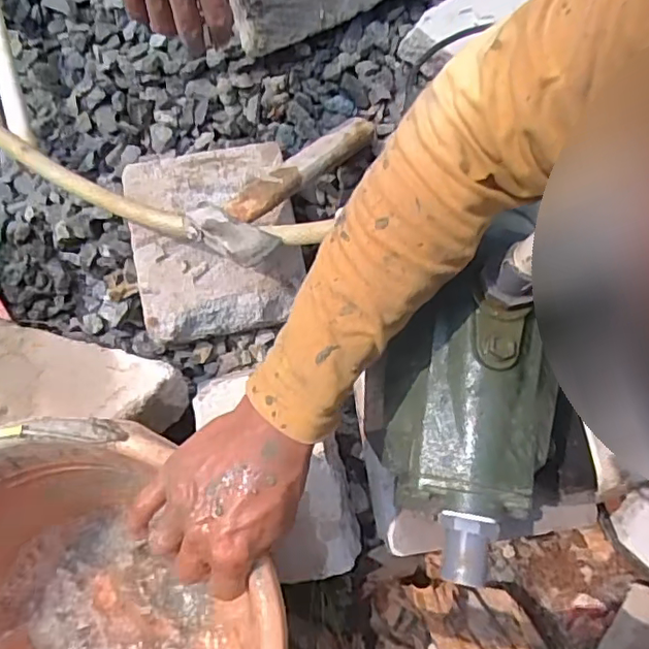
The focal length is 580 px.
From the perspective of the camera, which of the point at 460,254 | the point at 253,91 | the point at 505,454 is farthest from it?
the point at 253,91

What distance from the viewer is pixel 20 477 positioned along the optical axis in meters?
0.43

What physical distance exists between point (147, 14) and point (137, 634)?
511mm

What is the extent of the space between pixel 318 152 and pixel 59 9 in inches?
15.38

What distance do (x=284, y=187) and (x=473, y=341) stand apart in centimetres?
25.2

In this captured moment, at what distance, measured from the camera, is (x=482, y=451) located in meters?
0.39

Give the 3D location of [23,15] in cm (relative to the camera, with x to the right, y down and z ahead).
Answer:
(-37.0, -38.0, 67.9)

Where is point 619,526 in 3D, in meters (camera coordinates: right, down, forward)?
(0.296, 0.200, 0.597)

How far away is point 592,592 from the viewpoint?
62.7 cm

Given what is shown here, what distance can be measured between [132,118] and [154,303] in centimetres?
23.3

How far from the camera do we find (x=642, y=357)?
1.595 feet

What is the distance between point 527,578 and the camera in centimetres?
63.3

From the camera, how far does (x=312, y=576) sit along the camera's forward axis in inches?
21.69

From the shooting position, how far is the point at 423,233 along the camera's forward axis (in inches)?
12.29

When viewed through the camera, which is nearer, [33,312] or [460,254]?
[460,254]

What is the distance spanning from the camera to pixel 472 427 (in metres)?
0.39

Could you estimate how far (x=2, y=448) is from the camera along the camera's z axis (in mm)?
389

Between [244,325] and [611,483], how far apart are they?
37.6cm

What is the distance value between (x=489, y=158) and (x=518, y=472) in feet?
0.72

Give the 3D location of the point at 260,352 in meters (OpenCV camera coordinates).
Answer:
(-0.072, 0.030, 0.663)

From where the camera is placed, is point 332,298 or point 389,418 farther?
point 389,418

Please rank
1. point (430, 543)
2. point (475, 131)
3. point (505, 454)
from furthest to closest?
1. point (430, 543)
2. point (505, 454)
3. point (475, 131)
